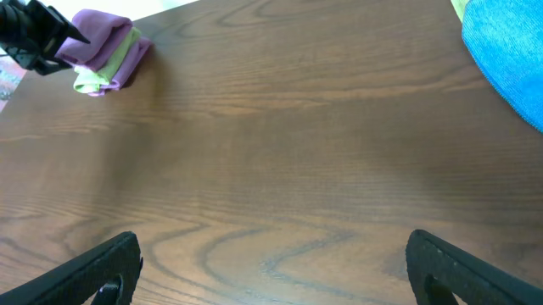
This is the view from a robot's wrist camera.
The blue cloth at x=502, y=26, left of the hand or right of it? Answer in a sentence.
That's right.
How far forward is the blue cloth, measured from the fingertips along where the gripper points (cm)? Tell me briefly.
29.5 cm ahead.
Which direction, up or down in its own view, must the hand go to point right at the blue cloth? Tell me briefly.
Needs to go up.
